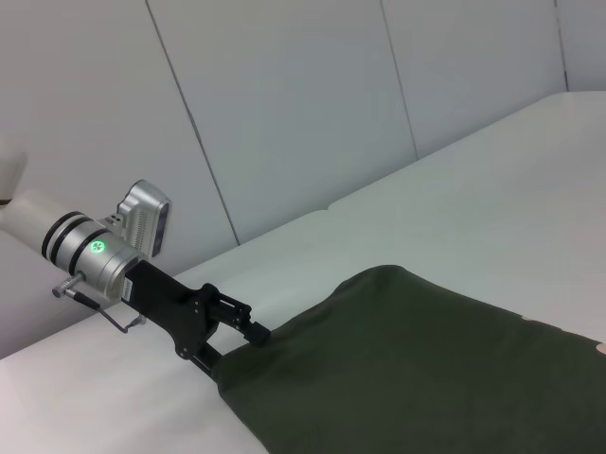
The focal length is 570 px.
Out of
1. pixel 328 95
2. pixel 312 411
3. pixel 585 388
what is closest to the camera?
pixel 585 388

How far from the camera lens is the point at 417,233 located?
75.9cm

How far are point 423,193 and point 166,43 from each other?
44.7cm

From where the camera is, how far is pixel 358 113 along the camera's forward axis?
101.6 cm

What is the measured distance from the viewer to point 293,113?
963 millimetres

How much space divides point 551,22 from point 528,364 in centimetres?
89.8

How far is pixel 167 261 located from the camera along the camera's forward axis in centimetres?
92.9

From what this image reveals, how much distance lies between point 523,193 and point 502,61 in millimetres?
447

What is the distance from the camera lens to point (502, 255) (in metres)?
0.623

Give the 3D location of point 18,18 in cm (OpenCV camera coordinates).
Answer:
(-38.2, -27.7, 76.1)

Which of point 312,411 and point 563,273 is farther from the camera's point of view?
point 563,273

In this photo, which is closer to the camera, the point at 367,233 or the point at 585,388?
the point at 585,388

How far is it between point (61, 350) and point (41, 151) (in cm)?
27.8

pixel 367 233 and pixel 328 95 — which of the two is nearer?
pixel 367 233

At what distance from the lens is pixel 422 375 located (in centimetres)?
47.4

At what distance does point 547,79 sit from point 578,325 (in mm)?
826

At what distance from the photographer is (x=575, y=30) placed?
42.78 inches

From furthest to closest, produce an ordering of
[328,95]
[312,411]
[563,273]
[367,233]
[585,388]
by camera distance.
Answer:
[328,95] > [367,233] > [563,273] > [312,411] > [585,388]

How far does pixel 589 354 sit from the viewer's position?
0.435m

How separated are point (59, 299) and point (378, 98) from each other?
622 mm

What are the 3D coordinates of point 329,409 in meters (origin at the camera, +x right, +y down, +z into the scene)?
(0.016, 0.148, 0.470)

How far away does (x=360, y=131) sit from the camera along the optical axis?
102.5 centimetres

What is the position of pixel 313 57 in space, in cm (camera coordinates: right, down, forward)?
(0.8, -28.5, 95.6)
